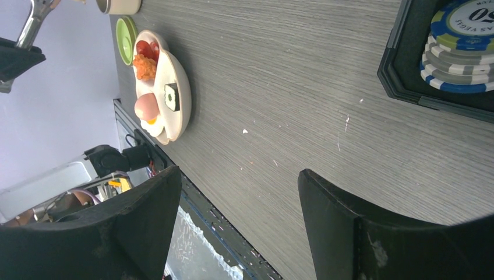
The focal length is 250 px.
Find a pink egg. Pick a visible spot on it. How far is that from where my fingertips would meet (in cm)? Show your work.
Where the fingertips would meet: pixel (238, 173), depth: about 14.9 cm
Pink egg: pixel (146, 109), depth: about 47.7 cm
Forward = object depth - fingertip depth = 47.7 - 14.9 = 32.8 cm
Right of the fingertips: about -18.2 cm
Down from the fingertips: about -8.2 cm
Distance = sqrt(forward^2 + right^2 + down^2) = sqrt(32.8^2 + (-18.2)^2 + (-8.2)^2) = 38.4 cm
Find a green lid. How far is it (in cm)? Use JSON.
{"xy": [126, 29], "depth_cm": 57.4}
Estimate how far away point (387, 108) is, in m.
0.20
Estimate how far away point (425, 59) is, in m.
0.13
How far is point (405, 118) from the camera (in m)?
0.20
